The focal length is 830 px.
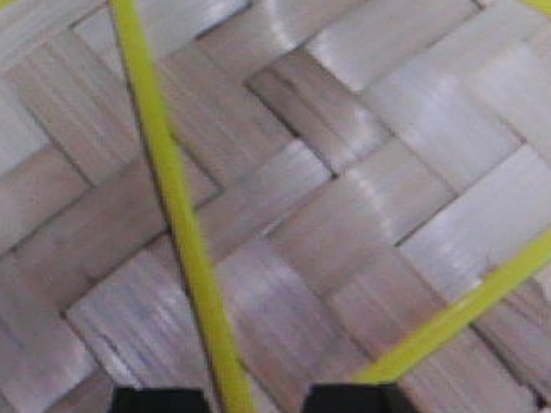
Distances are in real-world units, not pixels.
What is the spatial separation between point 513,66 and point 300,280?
6.4cm

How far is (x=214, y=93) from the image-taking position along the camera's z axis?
15.9cm

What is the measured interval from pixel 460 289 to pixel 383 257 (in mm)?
15

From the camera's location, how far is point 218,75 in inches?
6.31

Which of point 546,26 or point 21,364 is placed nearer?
point 21,364

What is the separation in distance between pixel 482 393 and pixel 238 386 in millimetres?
42

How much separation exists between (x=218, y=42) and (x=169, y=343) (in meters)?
0.060

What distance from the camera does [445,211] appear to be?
0.509 ft

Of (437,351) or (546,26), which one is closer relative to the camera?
(437,351)

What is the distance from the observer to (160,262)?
0.147 m

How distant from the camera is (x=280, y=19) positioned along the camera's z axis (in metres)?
0.167

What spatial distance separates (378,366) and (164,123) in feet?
0.193

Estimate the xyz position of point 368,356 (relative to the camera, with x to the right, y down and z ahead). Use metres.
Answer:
(0.016, 0.026, 0.143)

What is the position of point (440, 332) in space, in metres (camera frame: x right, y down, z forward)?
(0.029, 0.022, 0.146)

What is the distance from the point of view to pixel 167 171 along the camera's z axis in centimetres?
15.2

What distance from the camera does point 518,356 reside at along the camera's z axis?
0.482 feet

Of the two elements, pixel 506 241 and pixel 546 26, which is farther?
pixel 546 26

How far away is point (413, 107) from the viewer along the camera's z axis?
0.533 feet

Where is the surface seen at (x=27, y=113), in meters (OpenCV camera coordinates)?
(-0.047, -0.018, 0.157)

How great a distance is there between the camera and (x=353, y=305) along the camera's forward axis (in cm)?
14.6
